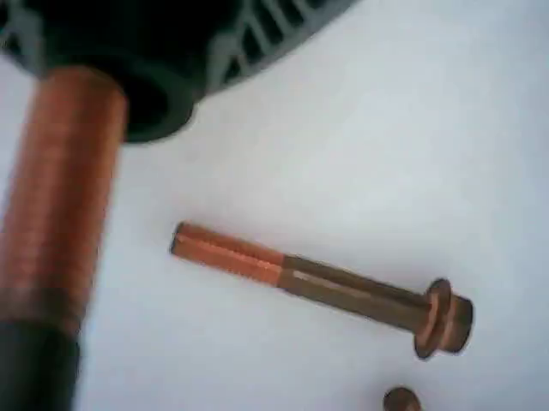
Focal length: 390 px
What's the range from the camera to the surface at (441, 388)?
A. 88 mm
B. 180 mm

B

